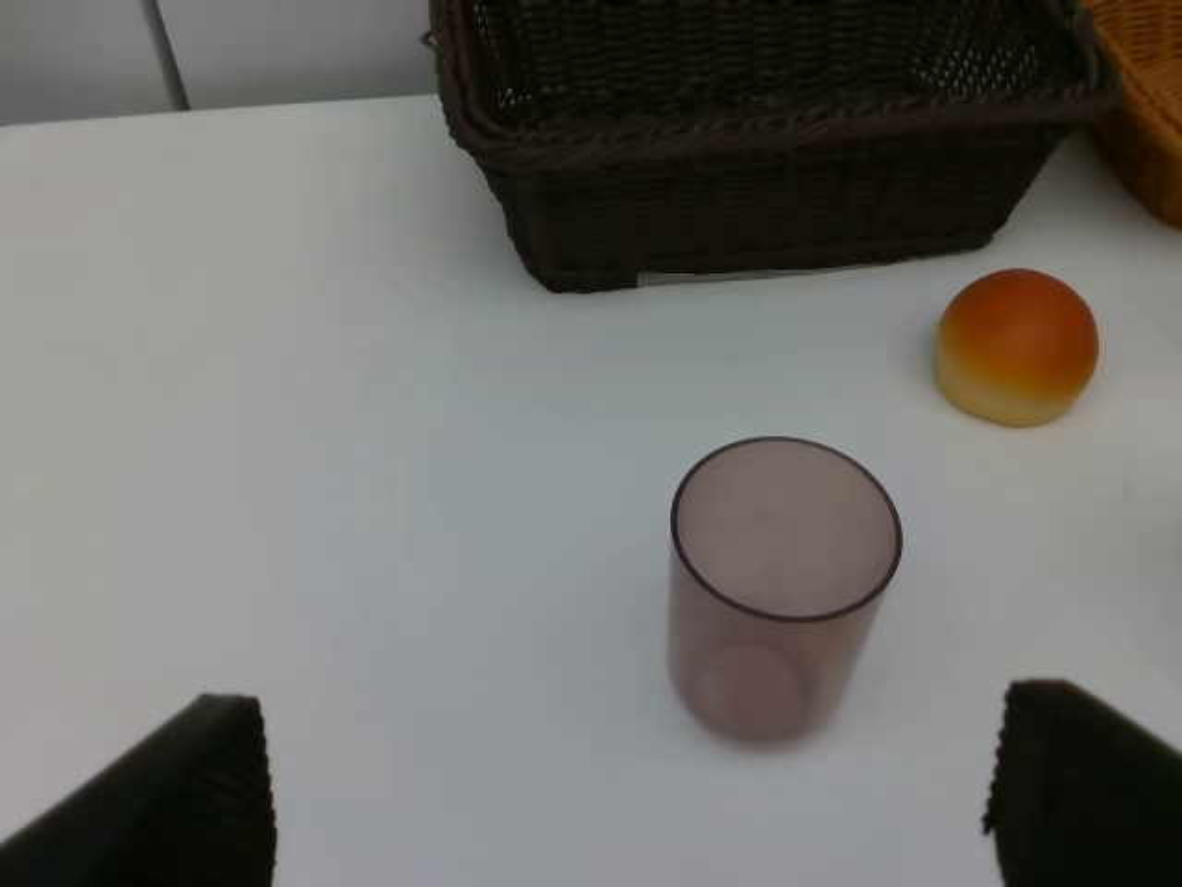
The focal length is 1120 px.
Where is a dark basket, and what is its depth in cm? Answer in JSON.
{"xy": [691, 137], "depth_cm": 45.3}
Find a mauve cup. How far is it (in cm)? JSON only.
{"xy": [785, 527], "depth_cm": 38.2}
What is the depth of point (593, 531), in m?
0.449
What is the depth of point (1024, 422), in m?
0.478
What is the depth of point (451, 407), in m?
0.492
